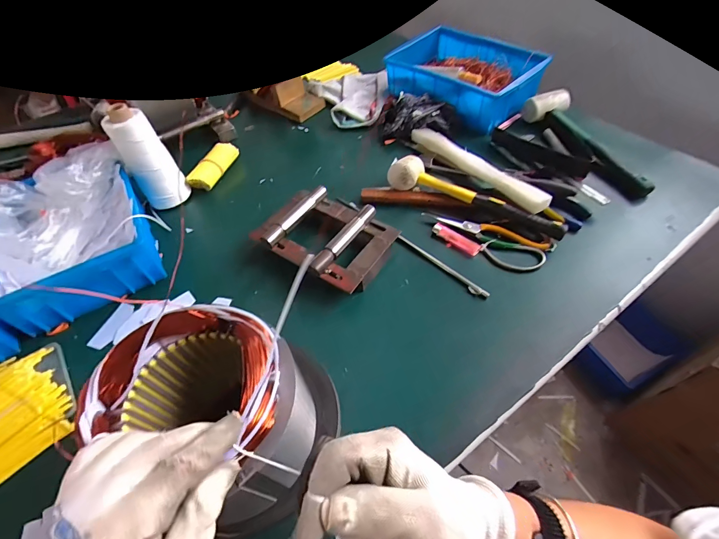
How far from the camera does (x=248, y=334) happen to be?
273 millimetres

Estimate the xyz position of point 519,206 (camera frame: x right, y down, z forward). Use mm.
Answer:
(246, -97, 544)

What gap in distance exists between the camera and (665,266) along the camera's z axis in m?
0.499

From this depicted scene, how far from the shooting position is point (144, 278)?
520 mm

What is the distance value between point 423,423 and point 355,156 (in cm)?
50.9

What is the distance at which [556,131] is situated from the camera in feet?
2.198

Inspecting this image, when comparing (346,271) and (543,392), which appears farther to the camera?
(543,392)

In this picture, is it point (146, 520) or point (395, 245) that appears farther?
point (395, 245)

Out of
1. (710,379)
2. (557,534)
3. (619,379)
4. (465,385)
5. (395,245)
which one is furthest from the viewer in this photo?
(619,379)

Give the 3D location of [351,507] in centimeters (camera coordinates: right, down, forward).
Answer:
(-0.4, 12.6, 18.6)

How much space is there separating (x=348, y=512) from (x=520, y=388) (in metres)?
0.296

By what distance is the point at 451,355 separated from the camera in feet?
1.487

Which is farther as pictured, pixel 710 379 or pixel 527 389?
pixel 710 379

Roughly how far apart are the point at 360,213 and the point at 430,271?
13.6 cm

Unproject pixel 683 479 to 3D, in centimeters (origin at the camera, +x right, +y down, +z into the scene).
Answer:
(86.1, 55.9, 93.7)

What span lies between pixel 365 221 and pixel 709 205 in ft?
1.889

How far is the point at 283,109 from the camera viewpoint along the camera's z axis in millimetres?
811

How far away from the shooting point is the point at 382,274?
0.514 metres

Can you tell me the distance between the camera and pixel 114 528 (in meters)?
0.173

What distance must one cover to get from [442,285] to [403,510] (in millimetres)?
341

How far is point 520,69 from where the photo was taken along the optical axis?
74.1 centimetres

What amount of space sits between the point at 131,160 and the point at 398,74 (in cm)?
55.6

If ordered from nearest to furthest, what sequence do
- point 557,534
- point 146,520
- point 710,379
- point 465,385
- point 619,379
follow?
point 146,520
point 557,534
point 465,385
point 710,379
point 619,379
